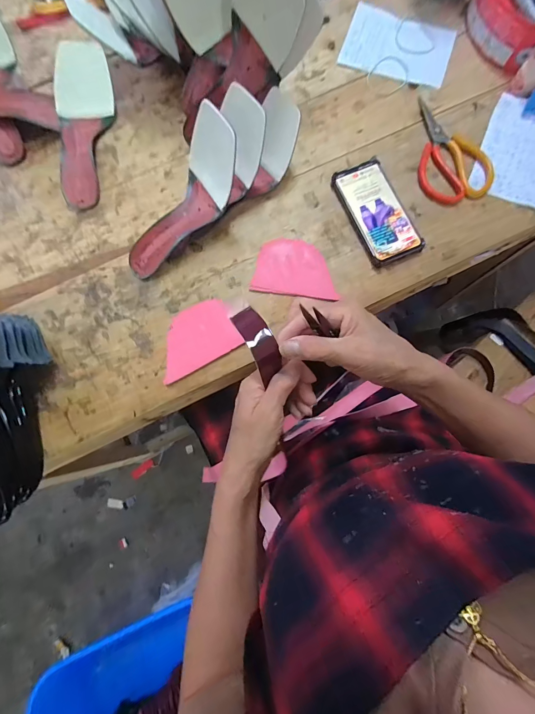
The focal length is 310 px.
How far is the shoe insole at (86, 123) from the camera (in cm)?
49.8
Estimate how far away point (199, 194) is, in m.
0.416
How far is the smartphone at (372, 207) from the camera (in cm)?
47.8
